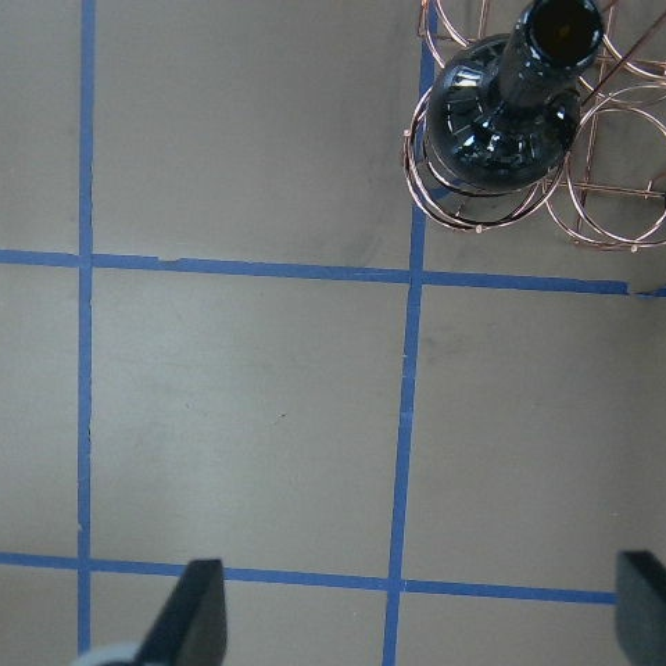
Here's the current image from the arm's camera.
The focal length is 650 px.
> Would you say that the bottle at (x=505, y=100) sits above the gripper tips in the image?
Yes
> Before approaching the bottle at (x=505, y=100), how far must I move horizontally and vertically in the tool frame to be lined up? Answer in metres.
Right 0.042 metres; up 0.138 metres
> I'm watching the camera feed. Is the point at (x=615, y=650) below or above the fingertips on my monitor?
Below
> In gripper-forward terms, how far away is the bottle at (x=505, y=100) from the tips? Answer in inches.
Around 4.4 inches
